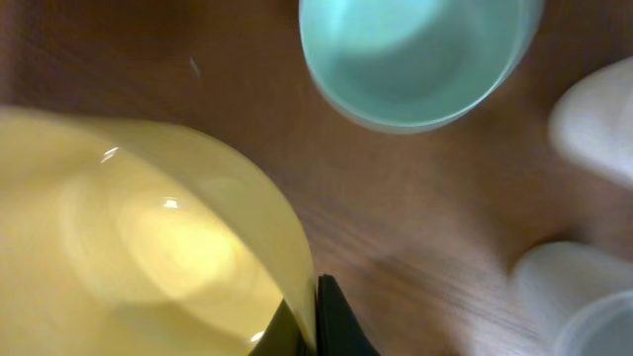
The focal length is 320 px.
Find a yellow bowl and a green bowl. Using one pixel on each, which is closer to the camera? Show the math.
Yellow bowl: pixel (154, 250), depth ≈ 12.8 cm
Green bowl: pixel (409, 58), depth ≈ 20.7 cm
Compare the depths: 12.8 < 20.7
Answer: yellow bowl
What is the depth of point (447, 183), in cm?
22.1
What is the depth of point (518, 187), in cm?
21.3
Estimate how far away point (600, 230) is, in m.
0.21
